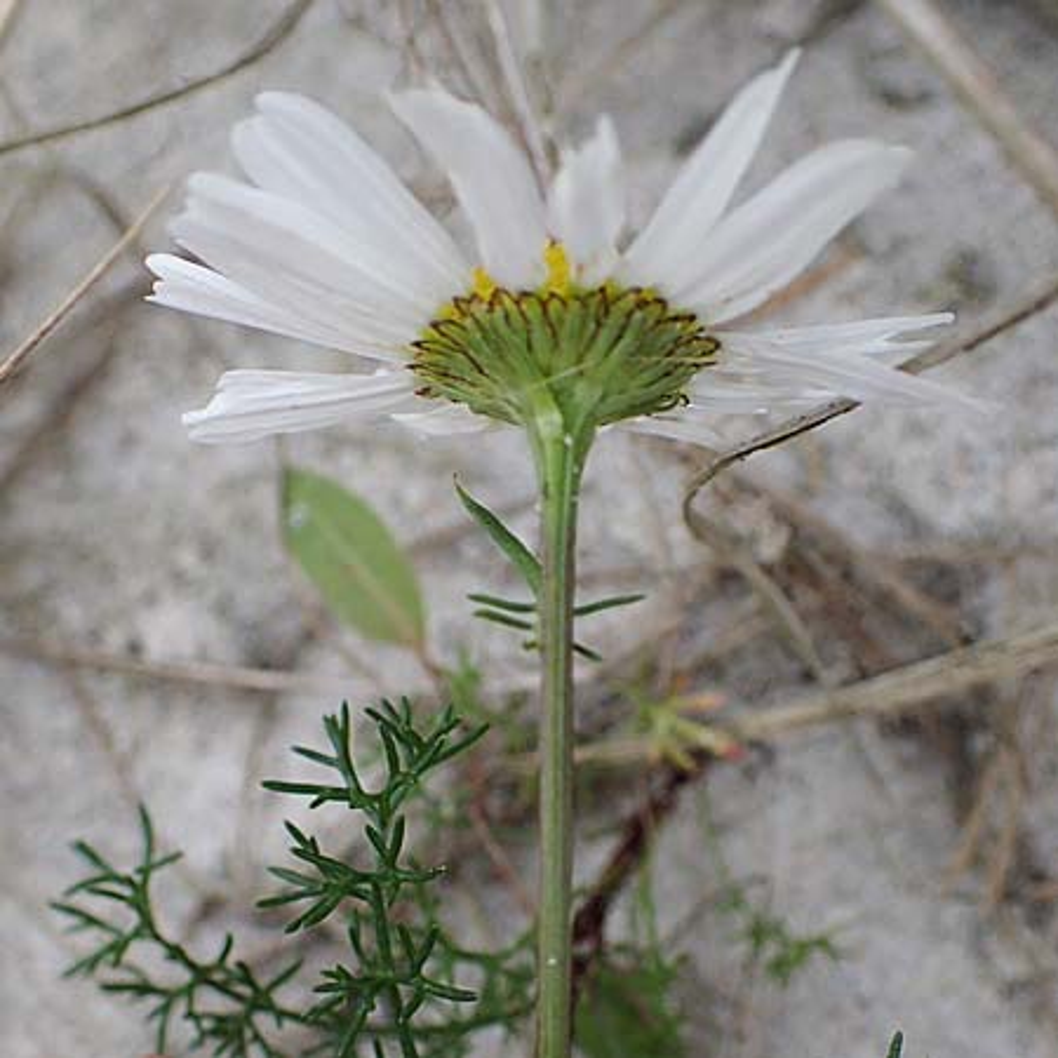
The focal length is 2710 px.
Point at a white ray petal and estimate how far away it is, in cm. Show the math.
Position in the image: (833, 372)
Edge pixels: (725, 353), (983, 405)
Size in pixels = √((983 − 725)² + (405 − 353)²) = 263 px
Real size ≈ 1.2 cm
Distance = focal length × real size / size in pixels = 2710 × 1.2 / 263 = 12.4 cm
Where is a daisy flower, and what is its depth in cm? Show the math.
Position in the image: (530, 278)
Edge pixels: (149, 264), (946, 313)
Size in pixels = √((946 − 149)² + (313 − 264)²) = 799 px
Real size ≈ 3.7 cm
Distance = focal length × real size / size in pixels = 2710 × 3.7 / 799 = 12.5 cm
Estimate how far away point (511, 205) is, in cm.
12.1
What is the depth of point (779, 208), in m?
0.119
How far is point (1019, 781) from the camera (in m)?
0.187
